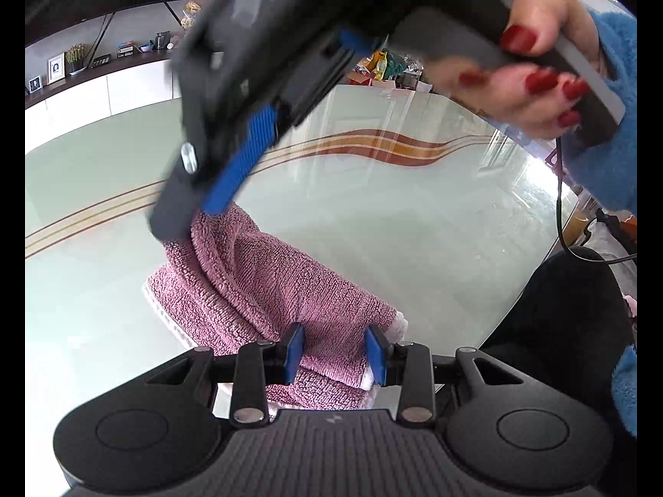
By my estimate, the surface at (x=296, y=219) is 26 cm from the camera.
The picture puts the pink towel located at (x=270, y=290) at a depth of 16 cm.
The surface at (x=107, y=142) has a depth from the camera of 30 cm.
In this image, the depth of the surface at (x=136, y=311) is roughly 17 cm.
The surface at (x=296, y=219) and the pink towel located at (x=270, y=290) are 11 cm apart.
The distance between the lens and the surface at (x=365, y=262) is 24 cm.
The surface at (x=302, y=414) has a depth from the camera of 7 cm.
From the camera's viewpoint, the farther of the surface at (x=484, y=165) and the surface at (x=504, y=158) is the surface at (x=504, y=158).
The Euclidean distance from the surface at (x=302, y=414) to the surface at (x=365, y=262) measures 18 cm.
